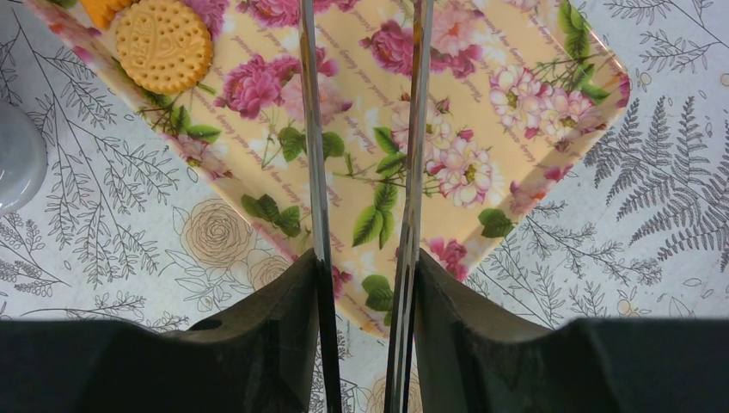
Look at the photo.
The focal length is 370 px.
Pixel (316,28) — depth? I need it in centimetres. Tell me briefly.
About 20.6 cm from the camera.
Estimate depth: pixel (273,297). I need it in centimetres. Answer in a sentence.
That's 9.3 cm.
Looking at this photo, is pixel (427,350) farther from the camera than pixel (200,36)?
no
From the camera, how far is the round biscuit near (163,46)? I need it in centimetres. Answer in a sentence.
It's about 19.1 cm away.
pixel (289,29) further than 9 cm from cam
yes
What's the 3D distance pixel (316,28) to the round biscuit near (163,46)? I need it in centimetres. Answer in a sentence.
I get 8.0 cm.
Relative to the camera, is pixel (347,28) nearer than pixel (453,354)?
no
Judging from the image, how far is pixel (347,28) from pixel (453,354)? I need it in centimetres. Tell me briefly.
~19.2 cm
